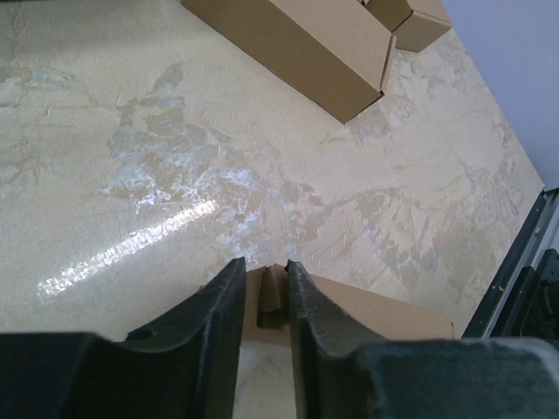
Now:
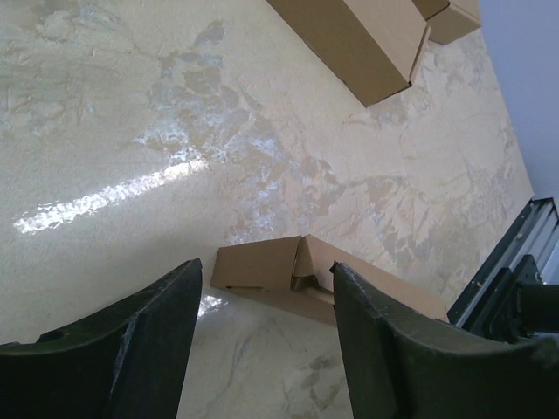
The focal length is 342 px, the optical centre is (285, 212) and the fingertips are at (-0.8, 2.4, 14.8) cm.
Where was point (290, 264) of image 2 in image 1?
[257, 298]
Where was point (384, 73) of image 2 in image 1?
[354, 88]
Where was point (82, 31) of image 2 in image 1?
[35, 94]
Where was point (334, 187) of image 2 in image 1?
[320, 208]
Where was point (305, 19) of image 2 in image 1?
[265, 48]
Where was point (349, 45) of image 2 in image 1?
[314, 66]
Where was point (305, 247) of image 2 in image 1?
[269, 278]
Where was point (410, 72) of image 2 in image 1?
[381, 82]
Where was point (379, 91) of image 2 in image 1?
[353, 105]
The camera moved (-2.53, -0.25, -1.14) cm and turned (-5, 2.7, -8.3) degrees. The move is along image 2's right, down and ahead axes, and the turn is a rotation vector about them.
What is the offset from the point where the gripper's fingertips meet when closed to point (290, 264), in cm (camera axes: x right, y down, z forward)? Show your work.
Match in image 1: (257, 298)
Lens distortion: small
With the camera's turn undone = (257, 298) rotated by (5, -2.7, 8.3) degrees = (232, 261)
Disparity in x = 232 - 290 = -58 px
Pixels from centre = 232 - 285 = -53 px
Depth = (focal length · move right - pixels from centre · move ahead) / disparity = (342 · (-2.53) - (-53) · (-1.14)) / (-58) = (-865.26 - 60.42) / (-58) = -925.68 / (-58) = 16.0 cm
Right of the camera = (x - centre x) · depth / focal length = (290 - 285) · 16.0 / 342 = 0.2 cm
Down from the camera = (y - centre y) · depth / focal length = (264 - 212) · 16.0 / 342 = 2.4 cm
From the fingertips = (right, down, depth) - fingertips = (0.2, 2.4, 16.0) - (-0.8, 2.4, 14.8) = (1.0, 0.0, 1.2) cm
Would closing now pinch that exact spot? maybe
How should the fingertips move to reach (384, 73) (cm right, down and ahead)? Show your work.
Match in image 1: (354, 88)
Lens distortion: small
With the camera's turn undone = (354, 88) rotated by (5, -2.7, 8.3) degrees = (359, 65)
Disparity in x = 359 - 384 = -25 px
Pixels from centre = 359 - 285 = 74 px
Depth = (focal length · move right - pixels from centre · move ahead) / disparity = (342 · (-2.53) - 74 · (-1.14)) / (-25) = (-865.26 - (-84.36)) / (-25) = -780.9 / (-25) = 31.2 cm
Right of the camera ≈ 9.2 cm
Down from the camera ≈ -12.8 cm
From the fingertips = (right, down, depth) - fingertips = (9.2, -12.8, 31.2) - (-0.8, 2.4, 14.8) = (10.0, -15.2, 16.4) cm
Would closing now pinch that exact spot? no
